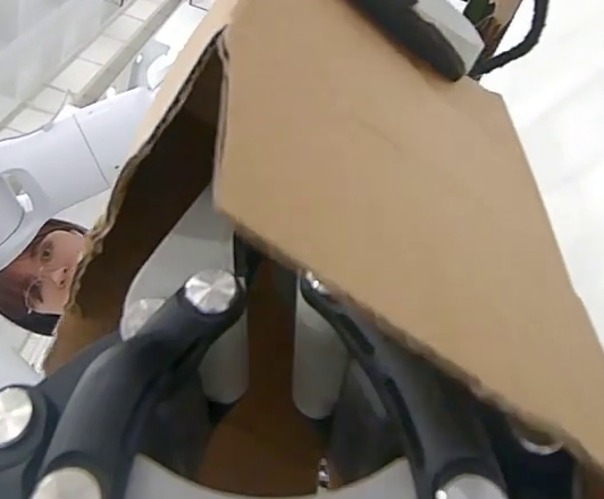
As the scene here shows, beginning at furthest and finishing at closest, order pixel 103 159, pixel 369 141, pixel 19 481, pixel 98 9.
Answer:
pixel 98 9 > pixel 103 159 > pixel 369 141 > pixel 19 481

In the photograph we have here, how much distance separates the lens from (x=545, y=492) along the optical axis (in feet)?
0.234

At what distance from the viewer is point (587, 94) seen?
421 millimetres

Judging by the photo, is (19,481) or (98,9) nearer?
(19,481)

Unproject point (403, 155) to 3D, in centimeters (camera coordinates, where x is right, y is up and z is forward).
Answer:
(1.8, 1.7, 9.7)

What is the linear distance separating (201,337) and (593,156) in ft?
1.346

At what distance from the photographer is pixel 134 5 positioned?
6348 millimetres

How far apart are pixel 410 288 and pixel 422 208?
19 millimetres

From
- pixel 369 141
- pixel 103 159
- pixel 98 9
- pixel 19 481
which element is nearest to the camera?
pixel 19 481

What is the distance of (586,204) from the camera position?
0.407 meters

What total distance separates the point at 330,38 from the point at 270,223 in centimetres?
5.5

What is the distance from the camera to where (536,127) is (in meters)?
0.495

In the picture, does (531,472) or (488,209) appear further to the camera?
(488,209)

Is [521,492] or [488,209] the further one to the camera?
[488,209]

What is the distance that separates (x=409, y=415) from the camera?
7.4cm

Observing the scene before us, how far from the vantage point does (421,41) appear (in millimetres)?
131

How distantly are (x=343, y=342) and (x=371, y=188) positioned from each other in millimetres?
24

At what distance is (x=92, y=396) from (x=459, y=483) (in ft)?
0.148

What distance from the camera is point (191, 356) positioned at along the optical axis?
81 millimetres

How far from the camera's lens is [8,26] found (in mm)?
5128

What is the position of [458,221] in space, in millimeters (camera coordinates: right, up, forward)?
(27, 5, 96)

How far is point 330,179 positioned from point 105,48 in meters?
6.887

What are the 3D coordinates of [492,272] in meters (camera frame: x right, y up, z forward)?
(0.031, -0.004, 0.091)
